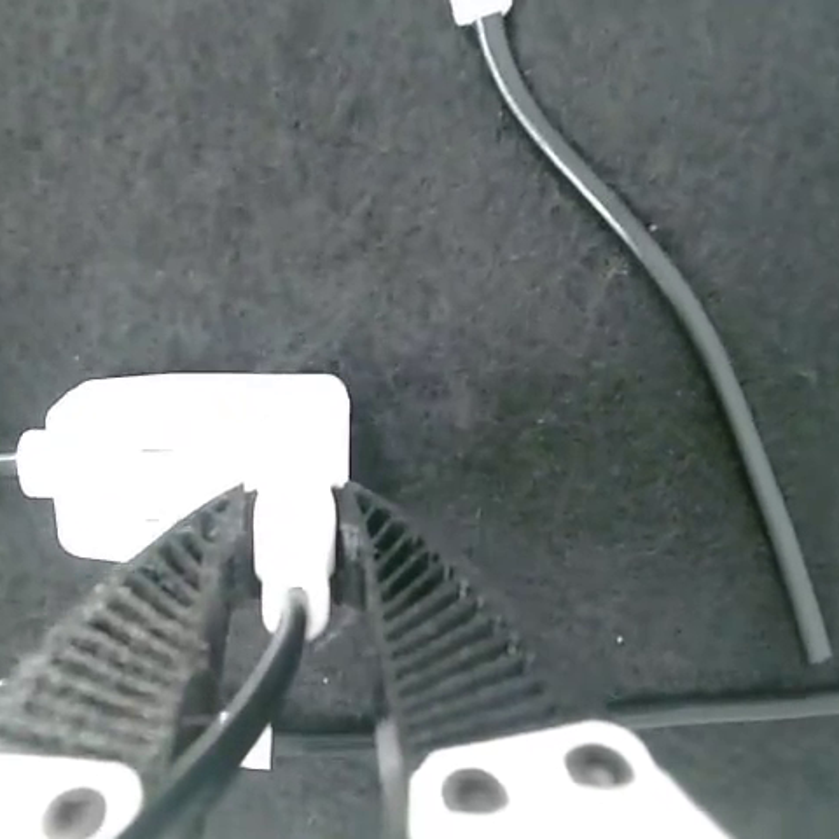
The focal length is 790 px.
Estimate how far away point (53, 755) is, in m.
0.077
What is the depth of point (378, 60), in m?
0.132
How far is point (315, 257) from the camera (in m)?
0.139
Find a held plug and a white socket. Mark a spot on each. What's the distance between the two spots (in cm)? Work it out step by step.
Held plug: pixel (292, 560), depth ≈ 11.5 cm
White socket: pixel (193, 458), depth ≈ 13.2 cm
Difference in the image plane ≈ 2.2 cm
Depth difference = 13.2 - 11.5 = 1.7 cm
Distance = √(difference in the image plane² + depth difference²) = √(2.2² + 1.7²) = 2.8 cm
